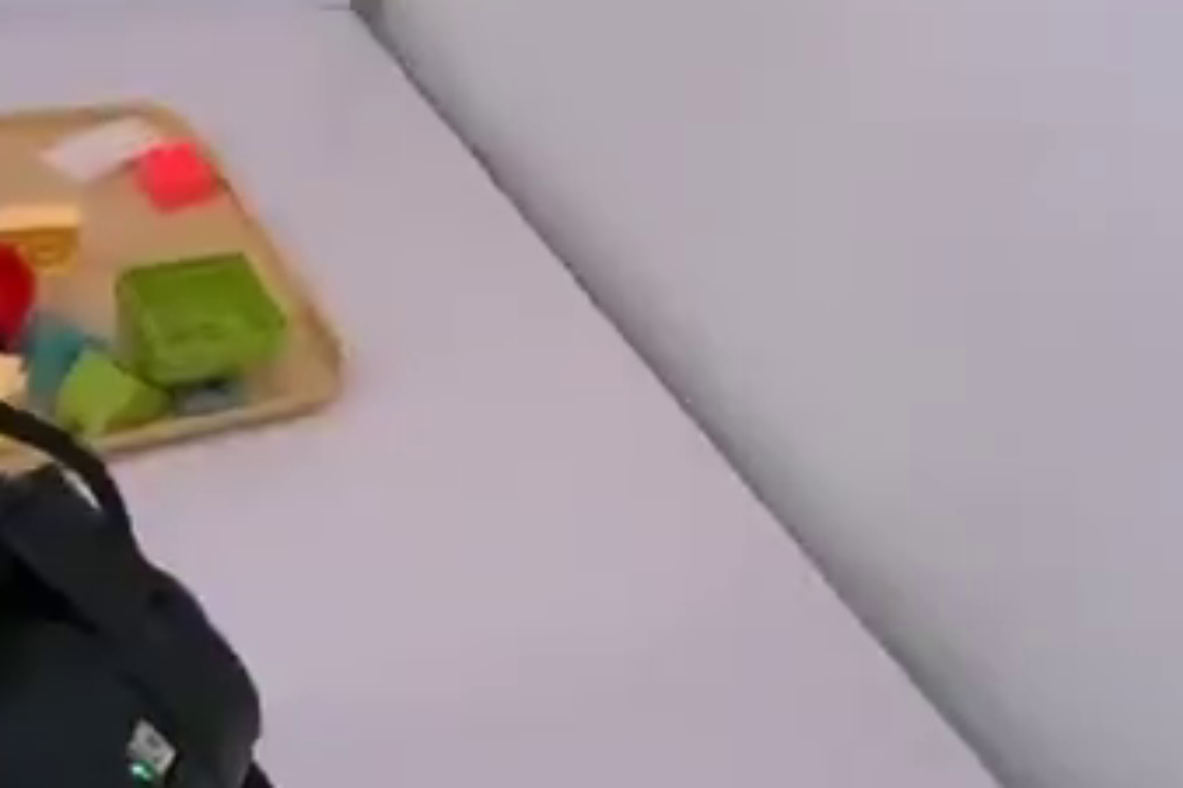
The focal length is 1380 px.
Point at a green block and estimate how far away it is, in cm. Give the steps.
Location: (197, 320)
Endpoints: (120, 335), (274, 304)
Apparent size = √((274 - 120)² + (335 - 304)²) = 157 px
Actual size ≈ 7.1 cm
Depth = focal length × actual size / apparent size = 1380 × 7.1 / 157 = 62.4 cm
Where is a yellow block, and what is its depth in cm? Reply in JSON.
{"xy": [40, 232], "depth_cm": 67.4}
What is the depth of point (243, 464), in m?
0.62
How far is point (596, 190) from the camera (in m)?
0.83
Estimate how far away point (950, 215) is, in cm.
60.7
